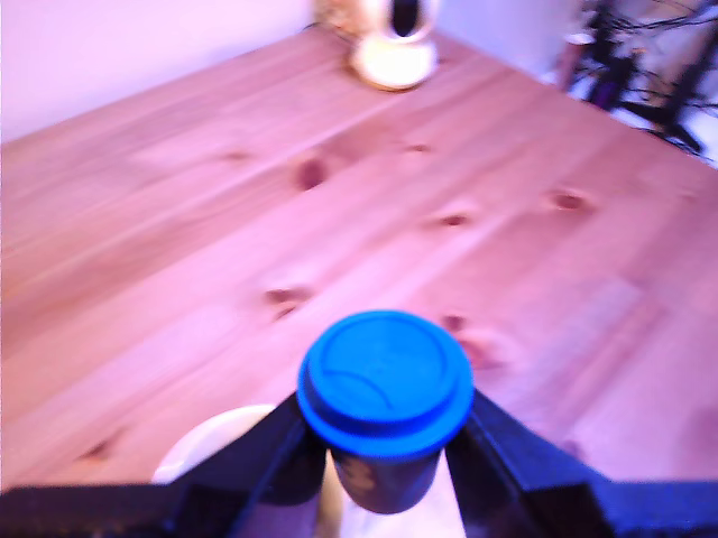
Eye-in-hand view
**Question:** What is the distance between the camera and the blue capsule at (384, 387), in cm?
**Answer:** About 9.1 cm from the camera.

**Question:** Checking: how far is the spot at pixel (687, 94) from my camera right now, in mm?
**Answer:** It's 1032 mm away.

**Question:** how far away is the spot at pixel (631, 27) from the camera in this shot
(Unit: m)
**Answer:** 1.224 m from the camera.

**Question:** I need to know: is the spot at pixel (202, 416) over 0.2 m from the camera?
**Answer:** yes

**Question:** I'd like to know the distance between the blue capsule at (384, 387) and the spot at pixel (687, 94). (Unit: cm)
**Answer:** ~121.0 cm

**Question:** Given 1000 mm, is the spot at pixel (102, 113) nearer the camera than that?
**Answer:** yes

